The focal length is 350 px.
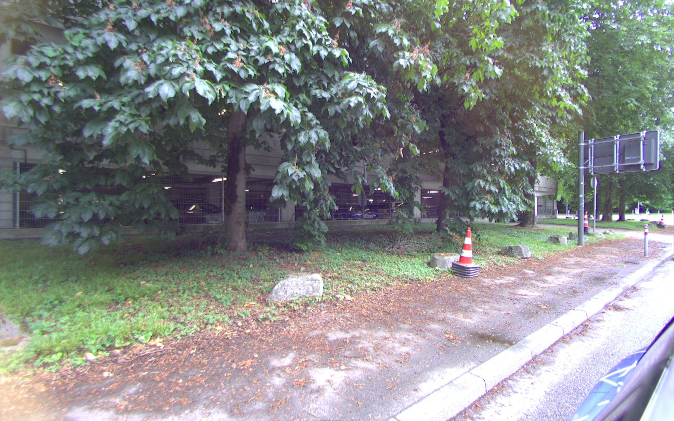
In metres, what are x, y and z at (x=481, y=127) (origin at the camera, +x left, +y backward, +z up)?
(-3.69, -8.64, 1.87)

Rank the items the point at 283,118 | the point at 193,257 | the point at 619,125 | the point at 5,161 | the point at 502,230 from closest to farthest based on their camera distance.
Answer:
the point at 283,118 → the point at 193,257 → the point at 5,161 → the point at 502,230 → the point at 619,125

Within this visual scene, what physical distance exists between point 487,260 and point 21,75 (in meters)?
8.77

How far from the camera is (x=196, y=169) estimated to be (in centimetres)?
1103

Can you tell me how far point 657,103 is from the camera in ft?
53.2

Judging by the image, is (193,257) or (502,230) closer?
(193,257)

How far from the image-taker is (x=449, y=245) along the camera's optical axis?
1014cm

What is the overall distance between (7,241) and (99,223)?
5371 millimetres

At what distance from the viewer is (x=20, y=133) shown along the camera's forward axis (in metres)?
3.95

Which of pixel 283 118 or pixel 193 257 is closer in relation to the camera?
pixel 283 118

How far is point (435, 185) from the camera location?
19.2 m

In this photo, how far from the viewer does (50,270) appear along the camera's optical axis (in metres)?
4.97

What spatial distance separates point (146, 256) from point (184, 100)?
13.5 feet

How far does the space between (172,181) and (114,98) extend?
1501 centimetres

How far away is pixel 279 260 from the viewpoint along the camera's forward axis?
6690 mm

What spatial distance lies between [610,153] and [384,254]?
10493 millimetres

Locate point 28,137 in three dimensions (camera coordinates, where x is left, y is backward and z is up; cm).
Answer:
(348, -398, 76)

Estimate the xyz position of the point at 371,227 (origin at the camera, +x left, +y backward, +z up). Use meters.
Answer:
(-1.66, -14.77, -0.84)

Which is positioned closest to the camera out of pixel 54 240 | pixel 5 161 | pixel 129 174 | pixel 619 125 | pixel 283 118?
pixel 283 118

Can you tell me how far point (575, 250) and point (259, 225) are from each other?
34.4ft

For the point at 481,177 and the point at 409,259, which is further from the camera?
the point at 481,177

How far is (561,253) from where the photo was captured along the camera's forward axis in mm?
10529

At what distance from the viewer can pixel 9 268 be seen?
503cm
